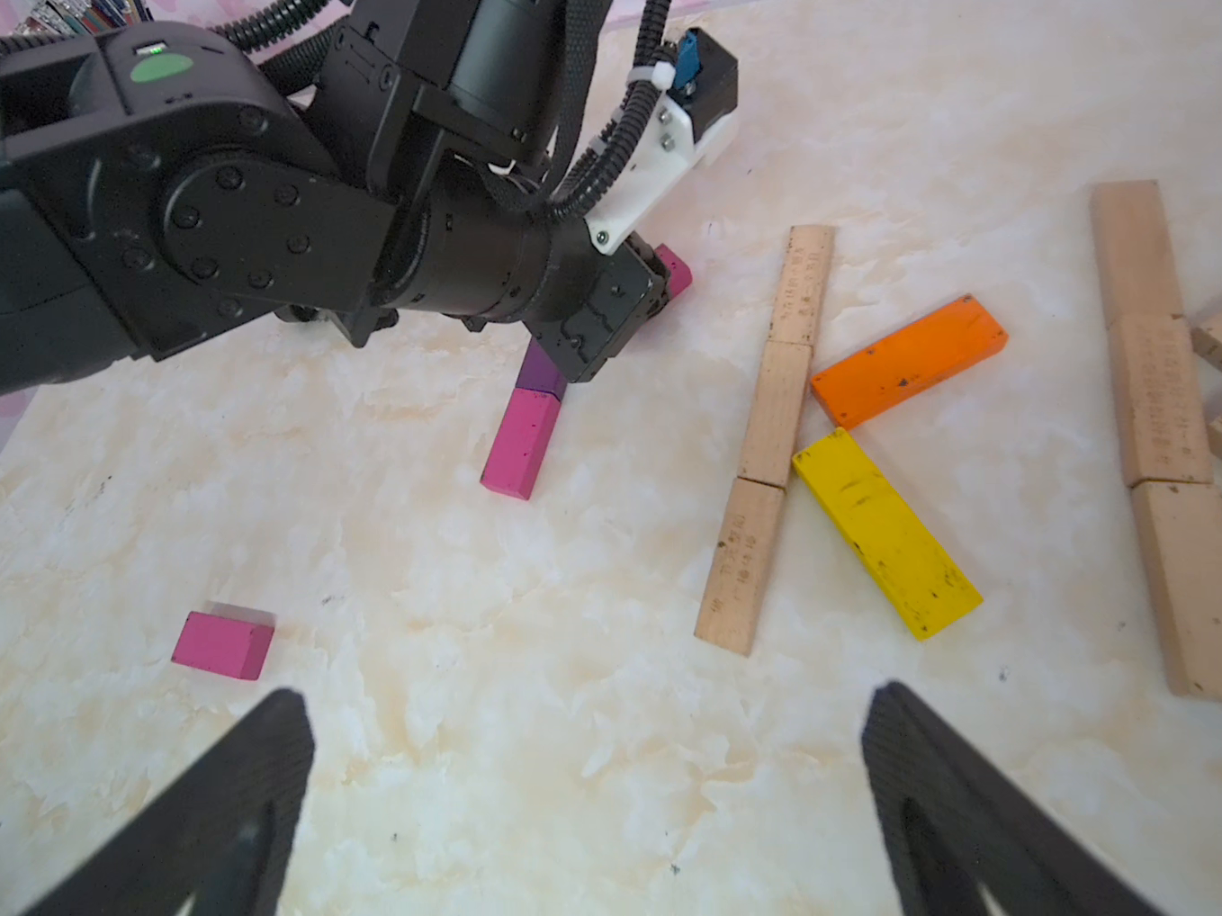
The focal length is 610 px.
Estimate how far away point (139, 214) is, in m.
0.144
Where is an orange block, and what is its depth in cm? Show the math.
Location: (956, 336)
Edge pixels: (824, 406), (993, 317)
Size in the image = √((993 - 824)² + (406 - 317)²) = 191 px
Actual size ≈ 9.1 cm
Depth = focal length · actual size / size in the image = 610 · 9.1 / 191 = 29.1 cm
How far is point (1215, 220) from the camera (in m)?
0.299
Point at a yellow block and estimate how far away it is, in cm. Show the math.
Location: (909, 565)
Edge pixels: (856, 552), (912, 512)
Size in the image = √((912 - 856)² + (552 - 512)²) = 69 px
Actual size ≈ 3.0 cm
Depth = focal length · actual size / size in the image = 610 · 3.0 / 69 = 26.5 cm
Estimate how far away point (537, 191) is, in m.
0.232
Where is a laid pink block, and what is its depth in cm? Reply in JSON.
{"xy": [225, 648], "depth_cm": 36.8}
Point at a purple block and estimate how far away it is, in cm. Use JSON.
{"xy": [537, 378], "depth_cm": 37.8}
